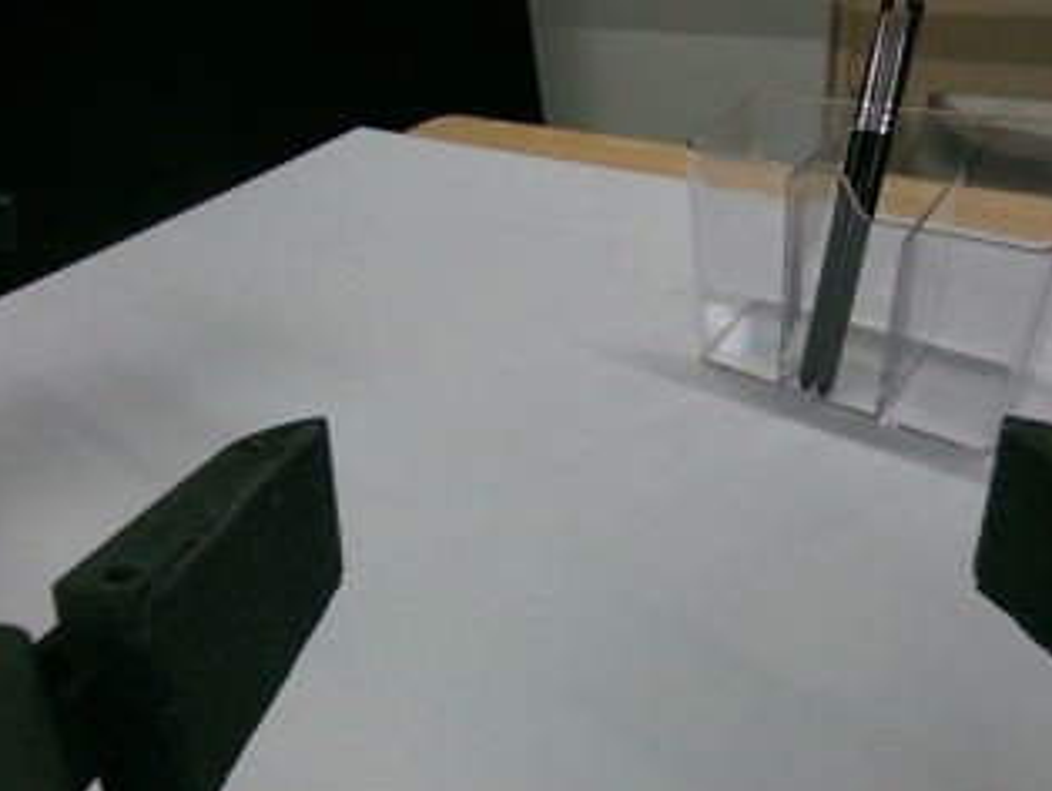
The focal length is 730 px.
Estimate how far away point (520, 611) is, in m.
0.24
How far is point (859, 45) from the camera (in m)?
1.34
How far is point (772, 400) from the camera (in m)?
0.31
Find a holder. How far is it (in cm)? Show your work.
Location: (993, 175)
Opposite edges: (871, 413), (904, 113)
Size in the image = √((904 − 871)² + (413 − 113)²) = 302 px
True size ≈ 11.3 cm
Distance from the camera = focal length × true size / size in the image = 730 × 11.3 / 302 = 27.3 cm
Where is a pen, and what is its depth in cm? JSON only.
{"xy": [882, 92], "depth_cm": 26.7}
